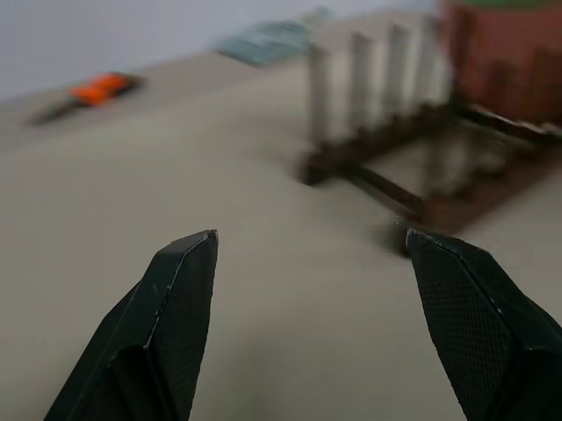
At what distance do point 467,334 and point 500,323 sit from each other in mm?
12

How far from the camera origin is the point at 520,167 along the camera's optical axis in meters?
0.240

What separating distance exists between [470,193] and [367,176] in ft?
0.227

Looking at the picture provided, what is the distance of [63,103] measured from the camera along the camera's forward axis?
1.463 ft

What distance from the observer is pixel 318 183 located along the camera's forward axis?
0.888 ft

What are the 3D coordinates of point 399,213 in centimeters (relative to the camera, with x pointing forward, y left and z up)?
(23.6, -8.0, -0.1)

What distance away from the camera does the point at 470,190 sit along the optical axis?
0.727 feet

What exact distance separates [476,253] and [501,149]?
0.896 ft

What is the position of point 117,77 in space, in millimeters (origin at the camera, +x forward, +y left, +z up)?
(489, 233, 192)

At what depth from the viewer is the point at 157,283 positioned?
6.9 cm

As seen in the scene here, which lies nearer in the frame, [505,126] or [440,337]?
[440,337]

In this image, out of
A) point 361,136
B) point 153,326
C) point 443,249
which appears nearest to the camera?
point 153,326

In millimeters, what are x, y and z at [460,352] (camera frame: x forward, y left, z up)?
(75, -39, -31)

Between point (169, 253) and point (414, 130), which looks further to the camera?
point (414, 130)

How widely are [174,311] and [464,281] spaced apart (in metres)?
0.060

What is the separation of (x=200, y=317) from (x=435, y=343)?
0.059 m

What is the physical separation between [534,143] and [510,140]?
0.037 metres

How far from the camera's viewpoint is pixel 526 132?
0.956ft

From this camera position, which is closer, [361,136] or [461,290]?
[461,290]

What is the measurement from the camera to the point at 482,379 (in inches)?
2.65

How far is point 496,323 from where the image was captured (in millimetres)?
63

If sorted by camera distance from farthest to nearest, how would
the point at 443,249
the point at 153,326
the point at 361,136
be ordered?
the point at 361,136
the point at 443,249
the point at 153,326

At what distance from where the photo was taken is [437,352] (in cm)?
8.6
